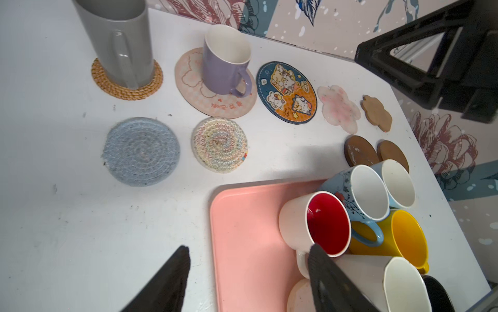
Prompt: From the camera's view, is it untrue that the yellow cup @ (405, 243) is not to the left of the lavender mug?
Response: No.

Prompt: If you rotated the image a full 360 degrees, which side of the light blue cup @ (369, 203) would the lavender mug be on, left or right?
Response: Left.

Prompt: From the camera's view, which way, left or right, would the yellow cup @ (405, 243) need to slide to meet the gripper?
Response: Left.

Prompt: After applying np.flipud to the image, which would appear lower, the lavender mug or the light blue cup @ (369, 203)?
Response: The lavender mug.

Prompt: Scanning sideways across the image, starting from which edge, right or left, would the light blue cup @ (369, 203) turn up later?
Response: Left.

